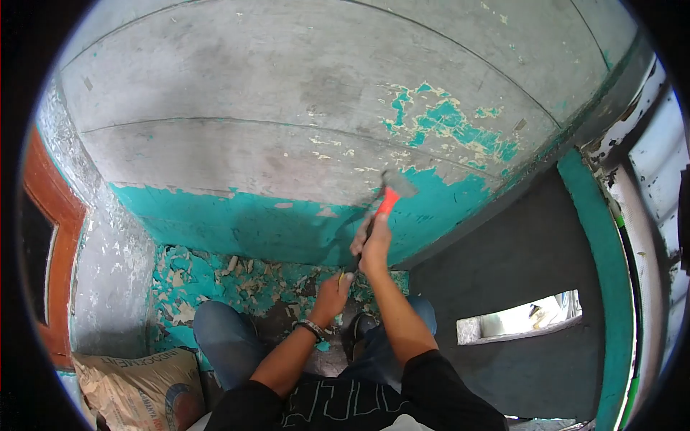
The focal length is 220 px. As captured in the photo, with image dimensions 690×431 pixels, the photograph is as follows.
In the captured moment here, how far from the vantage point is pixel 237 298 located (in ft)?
2.415

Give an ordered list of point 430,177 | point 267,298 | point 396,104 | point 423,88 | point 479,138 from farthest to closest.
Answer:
point 267,298 → point 430,177 → point 479,138 → point 396,104 → point 423,88

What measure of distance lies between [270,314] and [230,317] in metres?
0.466

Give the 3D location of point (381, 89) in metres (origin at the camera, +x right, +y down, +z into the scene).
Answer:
(0.032, -0.169, 0.255)

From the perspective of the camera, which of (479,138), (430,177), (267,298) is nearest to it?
(479,138)

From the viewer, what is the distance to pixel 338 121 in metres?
0.303

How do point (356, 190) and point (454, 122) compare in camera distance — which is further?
point (356, 190)

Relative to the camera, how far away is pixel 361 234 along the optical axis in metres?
0.456

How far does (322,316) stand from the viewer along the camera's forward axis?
0.433 meters

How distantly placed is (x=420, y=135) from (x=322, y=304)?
1.263 feet

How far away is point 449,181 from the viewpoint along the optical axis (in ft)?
1.431

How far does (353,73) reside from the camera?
0.760 feet

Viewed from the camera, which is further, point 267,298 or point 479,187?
point 267,298

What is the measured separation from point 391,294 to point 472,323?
486 millimetres

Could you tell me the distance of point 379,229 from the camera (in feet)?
1.406

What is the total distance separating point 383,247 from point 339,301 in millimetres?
152

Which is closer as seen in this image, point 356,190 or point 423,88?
point 423,88

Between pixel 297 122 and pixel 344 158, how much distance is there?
110 millimetres

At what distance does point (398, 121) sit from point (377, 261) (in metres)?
0.262

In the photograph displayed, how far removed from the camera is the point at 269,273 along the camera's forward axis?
837 mm

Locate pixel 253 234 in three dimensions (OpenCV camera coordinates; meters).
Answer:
(-0.320, 0.055, 0.633)

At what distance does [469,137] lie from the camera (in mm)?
328

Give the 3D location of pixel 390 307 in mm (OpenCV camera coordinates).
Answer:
(66, 177, 405)
